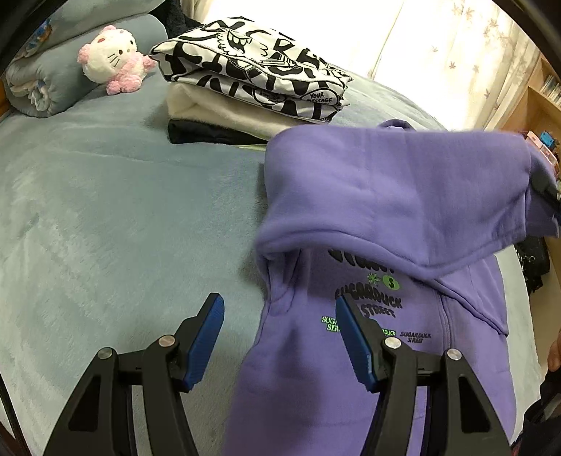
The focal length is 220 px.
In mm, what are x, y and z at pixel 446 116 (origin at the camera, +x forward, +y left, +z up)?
(954, -993, 689)

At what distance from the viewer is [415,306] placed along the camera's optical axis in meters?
0.222

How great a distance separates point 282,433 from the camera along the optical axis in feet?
0.367

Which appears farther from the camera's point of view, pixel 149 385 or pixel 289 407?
pixel 289 407

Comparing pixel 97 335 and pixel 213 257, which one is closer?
pixel 97 335

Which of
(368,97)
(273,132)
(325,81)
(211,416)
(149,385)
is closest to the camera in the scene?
(149,385)

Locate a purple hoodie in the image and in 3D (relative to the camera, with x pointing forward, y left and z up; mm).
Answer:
[327, 377], at (153, -39, -122)

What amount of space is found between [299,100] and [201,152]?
0.520ft

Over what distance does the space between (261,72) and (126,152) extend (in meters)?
0.221

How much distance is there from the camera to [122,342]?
131mm

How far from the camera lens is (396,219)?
152 millimetres

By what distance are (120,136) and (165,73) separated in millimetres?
130

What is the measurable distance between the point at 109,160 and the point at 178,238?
0.183 metres

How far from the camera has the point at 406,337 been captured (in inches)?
7.56

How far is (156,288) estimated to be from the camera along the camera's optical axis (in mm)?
170

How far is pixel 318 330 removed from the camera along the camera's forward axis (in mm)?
179

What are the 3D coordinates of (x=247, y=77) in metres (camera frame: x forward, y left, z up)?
(0.246, 0.042, 0.199)

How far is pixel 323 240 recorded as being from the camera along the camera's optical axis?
142mm

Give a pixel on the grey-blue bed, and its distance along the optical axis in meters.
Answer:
[95, 212], 0.192 meters
